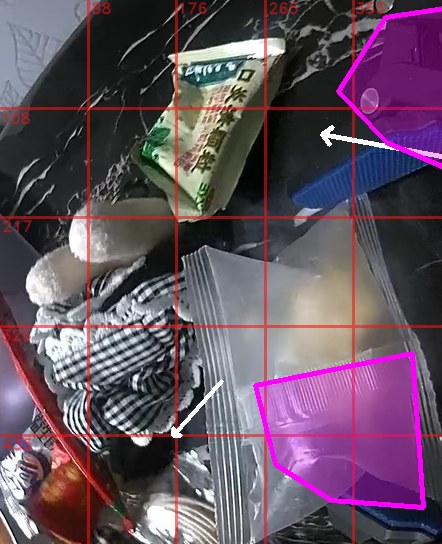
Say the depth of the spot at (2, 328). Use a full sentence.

The estimated depth of the spot at (2, 328) from the camera is 5.4 inches.

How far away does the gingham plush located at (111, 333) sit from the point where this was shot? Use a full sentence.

The camera is separated from the gingham plush located at (111, 333) by 5.0 inches.

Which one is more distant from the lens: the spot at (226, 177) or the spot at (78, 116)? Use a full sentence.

Comparing how far the spot at (226, 177) and the spot at (78, 116) are from the camera, the farther is the spot at (78, 116).

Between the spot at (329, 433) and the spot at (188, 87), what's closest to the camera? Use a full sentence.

Checking the spot at (329, 433) against the spot at (188, 87), the one with less depth is the spot at (329, 433).

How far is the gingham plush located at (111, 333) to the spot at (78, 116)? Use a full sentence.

distance from the gingham plush located at (111, 333) to the spot at (78, 116) is roughly 5.7 inches

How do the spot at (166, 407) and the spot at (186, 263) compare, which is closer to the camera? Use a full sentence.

Of the spot at (166, 407) and the spot at (186, 263), the camera is closer to the spot at (186, 263).

